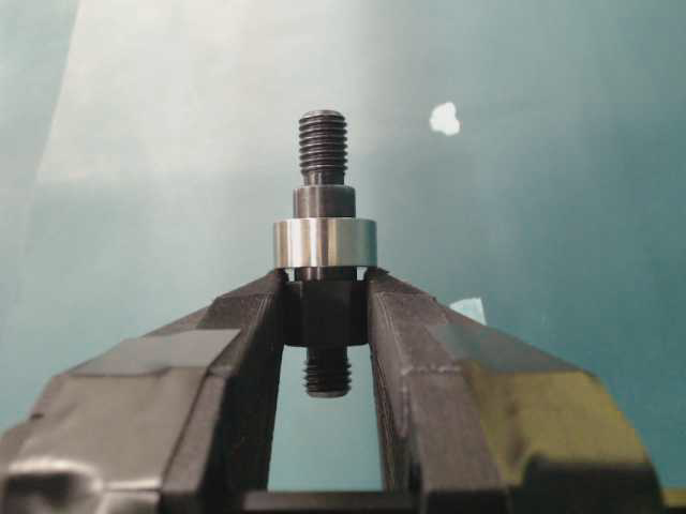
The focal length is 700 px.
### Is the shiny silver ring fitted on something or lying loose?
Fitted around the dark shaft

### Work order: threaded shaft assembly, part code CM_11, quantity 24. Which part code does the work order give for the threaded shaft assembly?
The work order gives the part code CM_11.

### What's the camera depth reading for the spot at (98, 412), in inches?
about 3 inches

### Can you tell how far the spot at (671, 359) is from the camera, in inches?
about 9 inches

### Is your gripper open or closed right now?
Your gripper is closed on the middle of the dark threaded part.

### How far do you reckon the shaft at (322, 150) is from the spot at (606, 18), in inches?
about 8 inches

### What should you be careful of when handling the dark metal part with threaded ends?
Grip it by its unthreaded middle so that you don't damage the threads.

